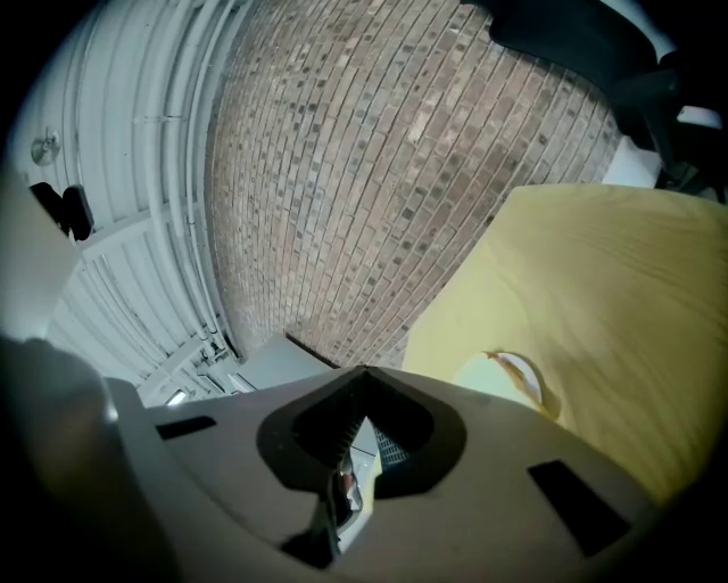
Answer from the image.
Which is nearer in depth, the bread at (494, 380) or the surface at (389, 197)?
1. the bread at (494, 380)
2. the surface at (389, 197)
1. the bread at (494, 380)
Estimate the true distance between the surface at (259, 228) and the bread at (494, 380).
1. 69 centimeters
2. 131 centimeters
2. 131 centimeters
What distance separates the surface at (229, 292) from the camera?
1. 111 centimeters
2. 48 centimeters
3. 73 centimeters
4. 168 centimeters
4. 168 centimeters
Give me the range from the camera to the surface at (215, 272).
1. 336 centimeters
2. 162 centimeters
2. 162 centimeters
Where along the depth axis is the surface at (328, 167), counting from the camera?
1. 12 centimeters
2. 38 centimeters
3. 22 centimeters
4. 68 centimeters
4. 68 centimeters
